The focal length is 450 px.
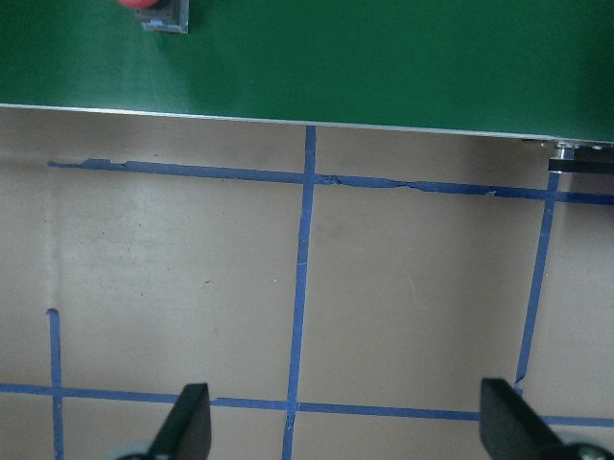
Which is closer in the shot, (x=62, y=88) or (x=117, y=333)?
(x=62, y=88)

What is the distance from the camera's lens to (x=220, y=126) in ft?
1.386

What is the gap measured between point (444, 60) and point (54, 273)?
41.2 cm

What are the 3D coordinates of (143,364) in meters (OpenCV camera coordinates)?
(-0.172, 0.140, 0.463)

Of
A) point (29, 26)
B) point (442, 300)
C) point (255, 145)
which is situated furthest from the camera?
point (442, 300)

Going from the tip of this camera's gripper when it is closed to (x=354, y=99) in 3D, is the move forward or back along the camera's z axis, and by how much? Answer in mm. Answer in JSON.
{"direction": "forward", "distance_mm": 190}

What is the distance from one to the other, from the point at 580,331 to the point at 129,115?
0.500 m

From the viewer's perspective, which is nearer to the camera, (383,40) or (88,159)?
(383,40)

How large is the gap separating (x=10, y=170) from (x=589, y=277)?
582 mm

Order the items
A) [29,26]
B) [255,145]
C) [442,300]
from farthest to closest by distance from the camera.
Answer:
1. [442,300]
2. [255,145]
3. [29,26]

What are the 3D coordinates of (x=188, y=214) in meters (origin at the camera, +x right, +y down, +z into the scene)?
(-0.118, -0.016, 0.436)

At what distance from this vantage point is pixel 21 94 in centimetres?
34.6

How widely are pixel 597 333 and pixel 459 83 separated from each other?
310 millimetres

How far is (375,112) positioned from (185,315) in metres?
0.273

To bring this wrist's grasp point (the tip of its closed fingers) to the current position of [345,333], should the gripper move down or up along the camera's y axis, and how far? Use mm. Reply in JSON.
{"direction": "down", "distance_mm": 50}

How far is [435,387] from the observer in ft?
1.546

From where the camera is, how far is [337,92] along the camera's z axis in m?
0.349

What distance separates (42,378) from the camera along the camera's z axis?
46.4cm

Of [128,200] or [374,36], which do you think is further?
[128,200]

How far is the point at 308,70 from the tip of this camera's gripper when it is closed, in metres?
0.261

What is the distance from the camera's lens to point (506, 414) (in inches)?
4.90

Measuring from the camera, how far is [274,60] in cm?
34.6

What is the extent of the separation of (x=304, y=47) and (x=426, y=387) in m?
0.356

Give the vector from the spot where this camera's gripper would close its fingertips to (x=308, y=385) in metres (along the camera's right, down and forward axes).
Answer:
(-0.012, 0.106, 0.309)

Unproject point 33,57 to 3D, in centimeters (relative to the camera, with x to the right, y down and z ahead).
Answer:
(-21.3, -13.4, 34.3)

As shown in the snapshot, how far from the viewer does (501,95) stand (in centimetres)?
35.1

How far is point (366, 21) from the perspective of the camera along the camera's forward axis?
342 millimetres
